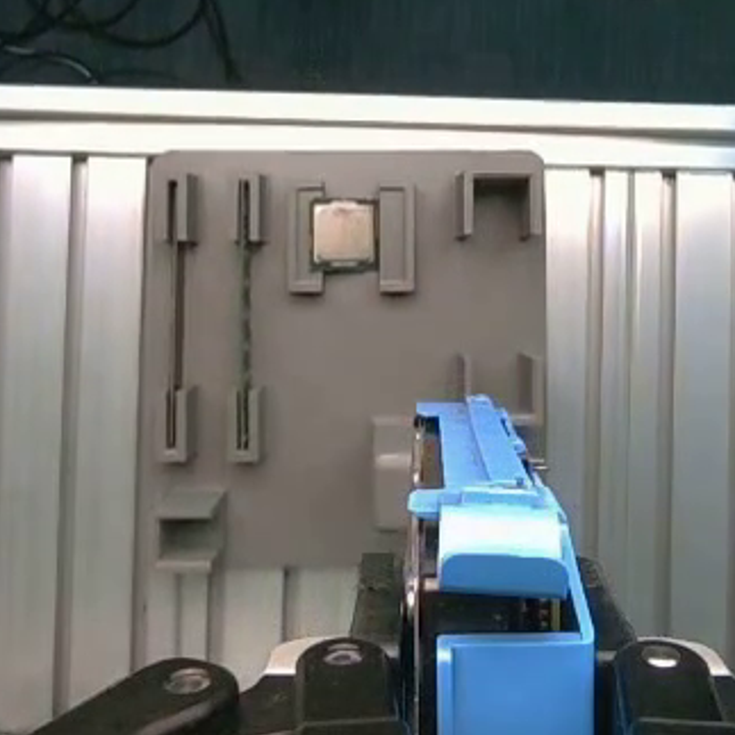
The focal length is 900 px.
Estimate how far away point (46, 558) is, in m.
0.47
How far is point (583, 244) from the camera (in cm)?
48.8
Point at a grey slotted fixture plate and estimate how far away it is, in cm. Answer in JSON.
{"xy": [392, 269], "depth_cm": 46.7}
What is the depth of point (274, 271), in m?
0.47
